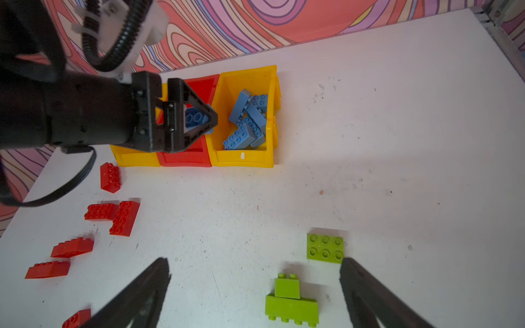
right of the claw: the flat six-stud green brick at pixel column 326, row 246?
Yes.
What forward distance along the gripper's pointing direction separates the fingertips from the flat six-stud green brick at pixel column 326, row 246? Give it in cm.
11.4
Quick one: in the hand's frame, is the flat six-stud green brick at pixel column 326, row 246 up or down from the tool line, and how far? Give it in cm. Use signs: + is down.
12.2
